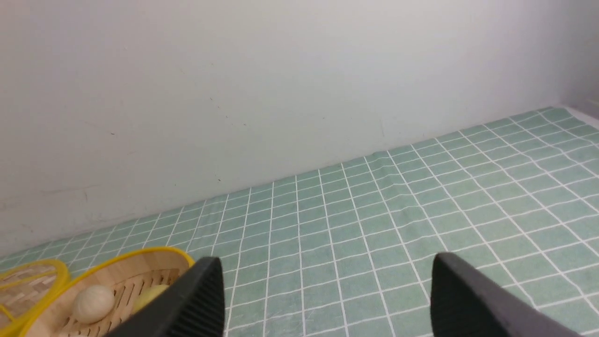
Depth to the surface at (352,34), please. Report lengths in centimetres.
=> The surface at (352,34) sits about 74.4 centimetres away.
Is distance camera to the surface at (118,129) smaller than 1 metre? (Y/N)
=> Y
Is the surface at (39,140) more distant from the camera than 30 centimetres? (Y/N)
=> Y
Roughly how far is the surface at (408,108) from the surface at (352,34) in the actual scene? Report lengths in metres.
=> 0.177 metres
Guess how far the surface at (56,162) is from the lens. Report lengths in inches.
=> Depth: 33.1 inches.
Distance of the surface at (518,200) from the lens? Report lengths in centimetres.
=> Depth: 59.1 centimetres.
